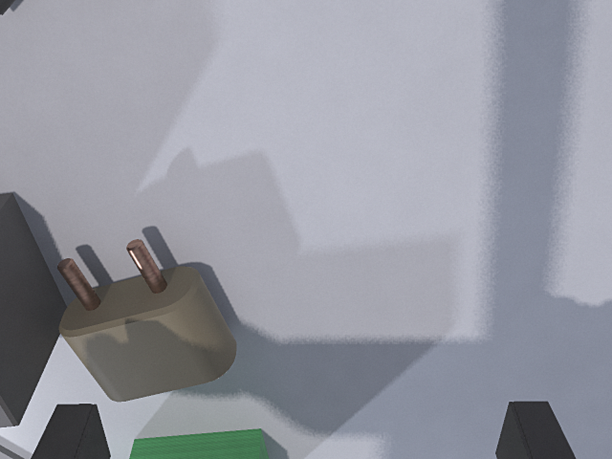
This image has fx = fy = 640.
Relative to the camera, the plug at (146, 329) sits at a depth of 16 centimetres.
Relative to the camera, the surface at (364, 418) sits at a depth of 21 centimetres.
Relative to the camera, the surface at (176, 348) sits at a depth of 16 centimetres.
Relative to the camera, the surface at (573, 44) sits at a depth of 14 centimetres.
